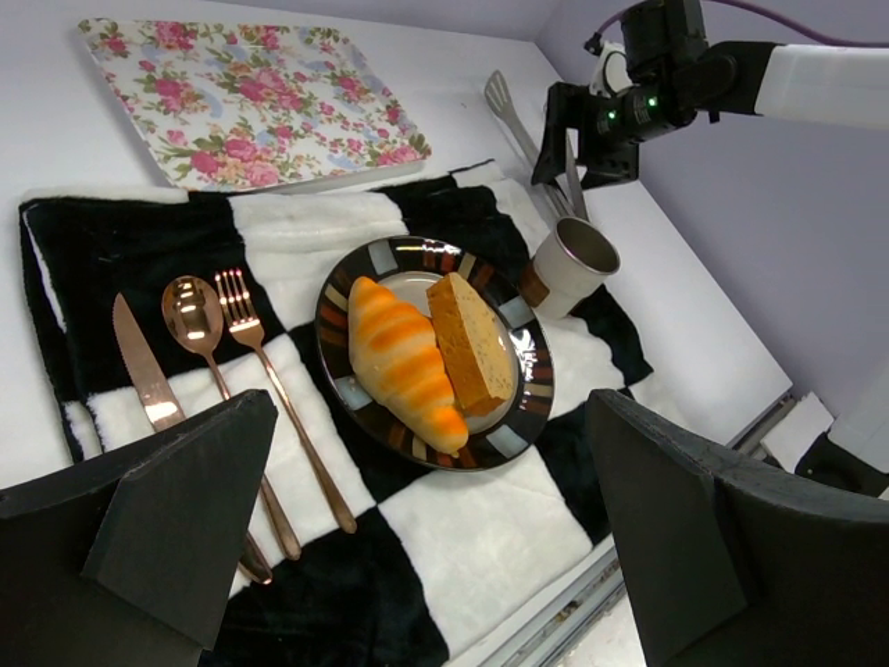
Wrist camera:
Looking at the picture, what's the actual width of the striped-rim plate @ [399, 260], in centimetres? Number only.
21.8

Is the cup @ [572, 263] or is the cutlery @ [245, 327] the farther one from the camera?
cup

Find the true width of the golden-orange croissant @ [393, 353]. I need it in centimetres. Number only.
6.2

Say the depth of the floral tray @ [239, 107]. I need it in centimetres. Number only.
52.5

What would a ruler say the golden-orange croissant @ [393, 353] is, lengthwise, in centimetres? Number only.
13.6

